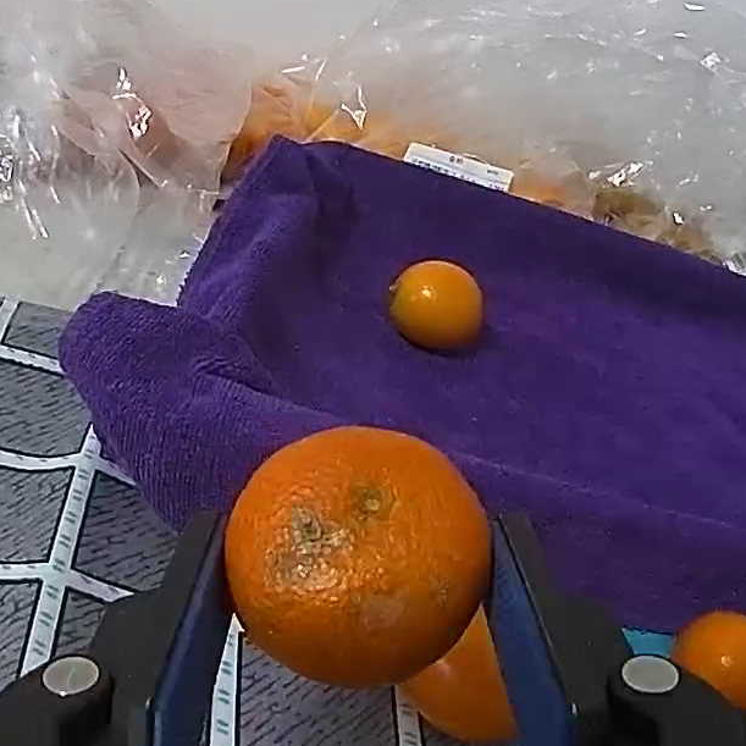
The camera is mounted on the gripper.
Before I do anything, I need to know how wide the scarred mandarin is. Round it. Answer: About 4 cm
